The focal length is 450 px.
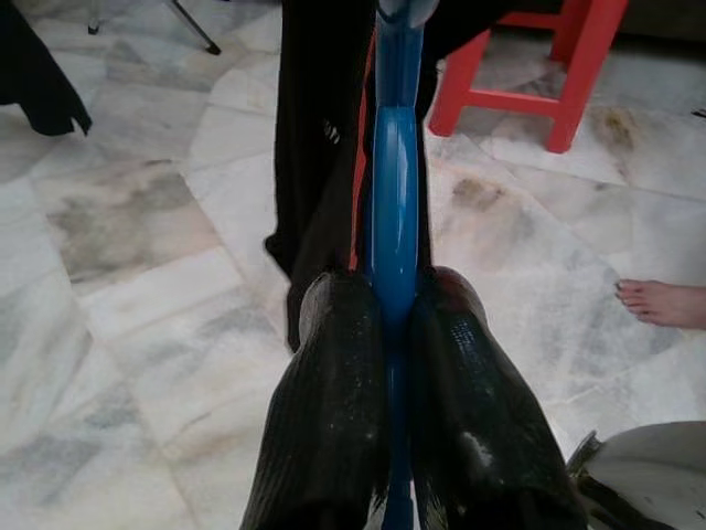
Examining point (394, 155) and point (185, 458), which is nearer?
point (394, 155)

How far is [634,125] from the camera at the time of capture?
1.15 m

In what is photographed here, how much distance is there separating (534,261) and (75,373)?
93.0 cm

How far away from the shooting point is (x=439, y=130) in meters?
1.11

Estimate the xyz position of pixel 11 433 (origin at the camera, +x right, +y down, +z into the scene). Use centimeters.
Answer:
(-60.6, 30.0, 77.5)

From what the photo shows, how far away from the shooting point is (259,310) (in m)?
0.88

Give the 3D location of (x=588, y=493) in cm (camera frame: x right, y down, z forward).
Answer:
(18.5, 18.6, 35.8)

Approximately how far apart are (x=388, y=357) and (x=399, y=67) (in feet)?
0.20

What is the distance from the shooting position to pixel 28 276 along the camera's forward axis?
922mm

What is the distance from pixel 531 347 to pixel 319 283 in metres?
0.83

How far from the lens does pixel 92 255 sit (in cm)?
94.2

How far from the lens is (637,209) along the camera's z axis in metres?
1.01

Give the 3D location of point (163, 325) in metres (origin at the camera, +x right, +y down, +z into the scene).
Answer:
(-0.379, 0.123, 0.865)

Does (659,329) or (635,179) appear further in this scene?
(635,179)

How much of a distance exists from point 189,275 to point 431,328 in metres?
0.92

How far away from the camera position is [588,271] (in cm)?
92.6

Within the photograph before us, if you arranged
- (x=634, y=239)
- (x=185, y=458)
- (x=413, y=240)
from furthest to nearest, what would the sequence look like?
(x=634, y=239) → (x=185, y=458) → (x=413, y=240)

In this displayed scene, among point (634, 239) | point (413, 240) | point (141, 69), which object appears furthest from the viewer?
point (141, 69)

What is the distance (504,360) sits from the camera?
0.07m

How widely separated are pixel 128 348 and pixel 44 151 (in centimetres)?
59.7

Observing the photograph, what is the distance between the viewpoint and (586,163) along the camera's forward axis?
108.5 centimetres

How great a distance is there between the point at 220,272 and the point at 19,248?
0.45m
